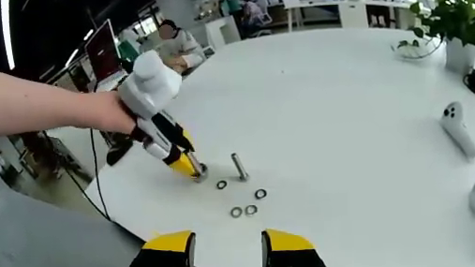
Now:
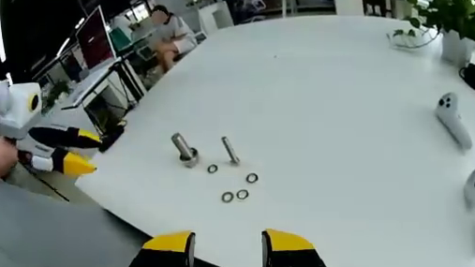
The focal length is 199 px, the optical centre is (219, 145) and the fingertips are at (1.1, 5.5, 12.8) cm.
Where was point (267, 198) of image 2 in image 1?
[275, 212]
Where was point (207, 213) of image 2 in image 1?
[215, 228]
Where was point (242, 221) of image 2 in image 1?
[249, 236]
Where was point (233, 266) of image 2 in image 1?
out of view
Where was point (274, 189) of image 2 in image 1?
[282, 204]
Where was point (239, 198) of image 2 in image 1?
[248, 213]
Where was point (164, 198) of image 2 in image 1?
[172, 212]
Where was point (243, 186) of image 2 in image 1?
[251, 202]
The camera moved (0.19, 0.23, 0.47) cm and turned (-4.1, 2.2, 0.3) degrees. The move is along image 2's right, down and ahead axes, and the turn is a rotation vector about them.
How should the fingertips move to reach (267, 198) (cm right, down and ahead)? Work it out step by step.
In image 1: (275, 212)
Lens distortion: small
Without the rotation = (275, 212) rotated by (4.1, -2.2, -0.3) degrees = (266, 196)
Parallax in y = 196 − 198 = -2 px, too small to triangulate
Depth by eye ≈ 27.0 cm
Right of the camera ≈ 6.8 cm
Down from the camera ≈ 7.4 cm
From the fingertips = (right, down, depth) − fingertips = (6.8, 7.4, 27.0) − (1.1, 5.5, 12.8) = (5.7, 1.9, 14.2) cm
Between the fingers? no
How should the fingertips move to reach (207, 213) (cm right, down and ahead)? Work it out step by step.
In image 1: (215, 228)
Lens distortion: small
Without the rotation = (215, 228) rotated by (4.1, -2.2, -0.3) degrees = (208, 212)
Parallax in x = 208 − 207 = 1 px, too small to triangulate
Depth by eye ≈ 28.7 cm
Right of the camera ≈ -1.8 cm
Down from the camera ≈ 10.2 cm
From the fingertips = (right, down, depth) − fingertips = (-1.8, 10.2, 28.7) − (1.1, 5.5, 12.8) = (-2.9, 4.7, 15.9) cm
Between the fingers? no
